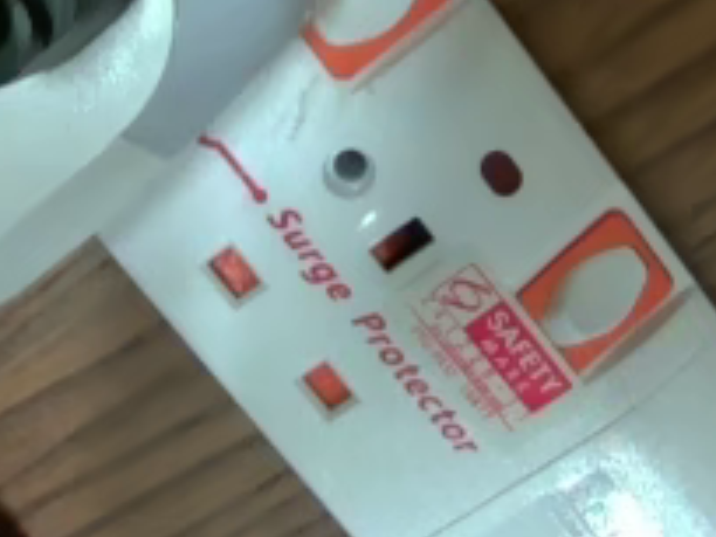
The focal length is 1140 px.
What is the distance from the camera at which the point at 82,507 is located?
206 mm

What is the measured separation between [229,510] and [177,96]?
0.10 metres

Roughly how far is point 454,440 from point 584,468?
0.02 metres

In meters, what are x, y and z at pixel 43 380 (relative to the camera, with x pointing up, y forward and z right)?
(-0.020, 0.199, -0.056)

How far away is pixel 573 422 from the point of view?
0.555 ft

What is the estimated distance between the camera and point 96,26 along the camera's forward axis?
0.12m

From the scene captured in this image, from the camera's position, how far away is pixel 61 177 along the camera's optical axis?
0.13m

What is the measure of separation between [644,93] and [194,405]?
0.09 meters

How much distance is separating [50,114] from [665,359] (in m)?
0.10

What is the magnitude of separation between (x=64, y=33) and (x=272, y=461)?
0.11 meters

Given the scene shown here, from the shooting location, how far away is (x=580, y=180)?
0.16 metres

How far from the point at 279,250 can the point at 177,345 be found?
0.04m

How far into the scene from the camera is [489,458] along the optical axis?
0.17m

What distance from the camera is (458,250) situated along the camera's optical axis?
163 millimetres

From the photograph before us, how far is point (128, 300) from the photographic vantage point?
7.61 inches

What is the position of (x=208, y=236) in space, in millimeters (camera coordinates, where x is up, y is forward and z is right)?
(5, 163, -22)

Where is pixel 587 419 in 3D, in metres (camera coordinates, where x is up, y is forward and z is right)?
(-0.022, 0.169, 0.033)

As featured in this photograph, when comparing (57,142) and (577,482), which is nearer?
(57,142)

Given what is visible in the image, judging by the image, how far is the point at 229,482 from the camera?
0.668ft
